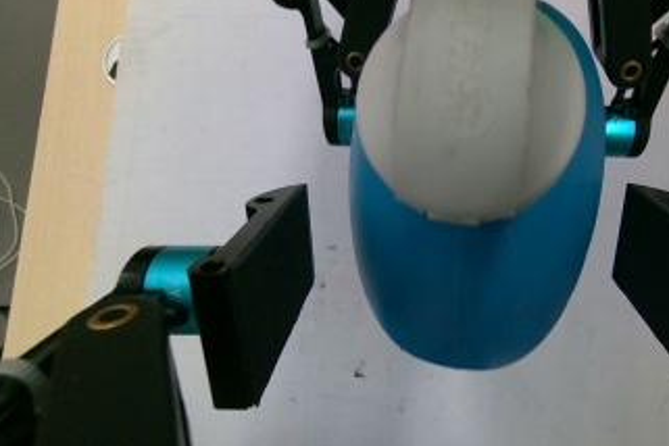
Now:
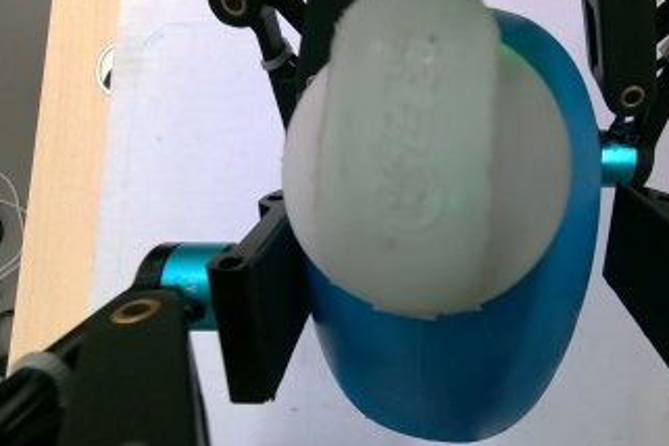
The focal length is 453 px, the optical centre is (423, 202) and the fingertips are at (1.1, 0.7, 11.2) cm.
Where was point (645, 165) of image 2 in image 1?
[641, 136]
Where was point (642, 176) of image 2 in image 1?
[639, 145]
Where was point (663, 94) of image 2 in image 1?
[658, 71]
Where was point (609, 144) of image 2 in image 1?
[611, 117]
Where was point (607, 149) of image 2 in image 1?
[609, 120]
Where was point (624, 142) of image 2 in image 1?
[623, 115]
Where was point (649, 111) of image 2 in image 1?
[645, 85]
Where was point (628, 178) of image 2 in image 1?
[627, 147]
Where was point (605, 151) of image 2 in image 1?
[607, 122]
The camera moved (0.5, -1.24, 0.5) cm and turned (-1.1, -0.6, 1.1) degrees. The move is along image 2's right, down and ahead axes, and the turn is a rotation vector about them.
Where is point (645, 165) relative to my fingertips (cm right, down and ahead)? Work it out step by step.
Match in image 1: (641, 136)
Lens distortion: small
Without the rotation = (641, 136) rotated by (1.1, 0.6, -1.1) degrees = (646, 122)
Disparity in y = 122 − 165 = -43 px
Pixels from centre = 122 − 202 = -80 px
Depth = (focal length × move down − pixels from centre × move ahead) / disparity = (453 × (-1.24) − (-80) × 0.5) / (-43) = (-561.72 − (-40)) / (-43) = -521.72 / (-43) = 12.1 cm
Right of the camera = (x − centre x) × depth / focal length = (645 − 423) × 12.1 / 453 = 5.9 cm
Down from the camera = (y − centre y) × depth / focal length = (165 − 202) × 12.1 / 453 = -1.0 cm
Offset = (right, down, depth) − fingertips = (5.9, -1.0, 12.1) − (1.1, 0.7, 11.2) = (4.8, -1.7, 0.9) cm
Between the fingers? maybe
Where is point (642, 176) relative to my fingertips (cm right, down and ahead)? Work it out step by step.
Match in image 1: (639, 145)
Lens distortion: small
Without the rotation = (639, 145) rotated by (1.1, 0.6, -1.1) degrees = (644, 132)
Disparity in y = 132 − 176 = -44 px
Pixels from centre = 132 − 202 = -70 px
Depth = (focal length × move down − pixels from centre × move ahead) / disparity = (453 × (-1.24) − (-70) × 0.5) / (-44) = (-561.72 − (-35)) / (-44) = -526.72 / (-44) = 12.0 cm
Right of the camera = (x − centre x) × depth / focal length = (642 − 423) × 12.0 / 453 = 5.8 cm
Down from the camera = (y − centre y) × depth / focal length = (176 − 202) × 12.0 / 453 = -0.7 cm
Offset = (right, down, depth) − fingertips = (5.8, -0.7, 12.0) − (1.1, 0.7, 11.2) = (4.7, -1.4, 0.8) cm
Between the fingers? maybe
